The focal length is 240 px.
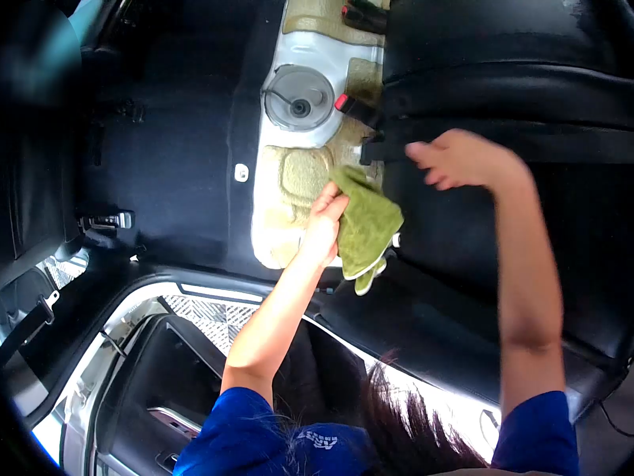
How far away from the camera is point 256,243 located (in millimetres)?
701

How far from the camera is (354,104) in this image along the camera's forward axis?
61.0 centimetres

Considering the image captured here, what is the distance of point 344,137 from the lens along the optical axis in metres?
0.677

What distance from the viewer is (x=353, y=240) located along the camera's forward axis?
35.3cm

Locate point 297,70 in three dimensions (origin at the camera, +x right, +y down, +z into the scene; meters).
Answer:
(-0.063, -0.438, 0.533)

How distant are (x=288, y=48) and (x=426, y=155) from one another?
525mm

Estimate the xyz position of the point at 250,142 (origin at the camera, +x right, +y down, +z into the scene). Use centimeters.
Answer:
(-17.5, -24.0, 57.6)

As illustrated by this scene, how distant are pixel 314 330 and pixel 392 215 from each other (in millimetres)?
552

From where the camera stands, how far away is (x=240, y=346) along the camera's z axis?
329 millimetres

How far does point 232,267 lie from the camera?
78.2 centimetres

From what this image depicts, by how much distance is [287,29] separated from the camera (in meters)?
0.479

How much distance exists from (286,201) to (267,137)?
17.8cm

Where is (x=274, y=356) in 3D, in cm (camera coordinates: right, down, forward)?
(-6.9, 18.3, 34.2)

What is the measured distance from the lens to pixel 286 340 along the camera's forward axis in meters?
0.352

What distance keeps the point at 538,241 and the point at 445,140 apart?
6.13 inches

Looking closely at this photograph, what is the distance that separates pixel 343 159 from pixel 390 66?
1.055 ft

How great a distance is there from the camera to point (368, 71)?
55.8cm

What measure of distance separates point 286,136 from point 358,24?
425 millimetres
